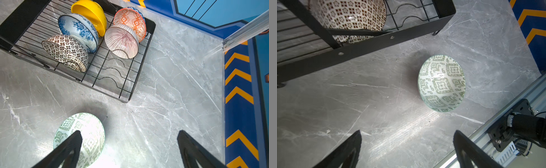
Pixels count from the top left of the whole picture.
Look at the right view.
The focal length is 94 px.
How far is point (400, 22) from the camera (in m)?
0.255
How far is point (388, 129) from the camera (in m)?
0.225
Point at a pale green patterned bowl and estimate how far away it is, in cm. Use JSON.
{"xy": [441, 83], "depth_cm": 25.7}
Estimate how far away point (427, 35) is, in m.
0.273
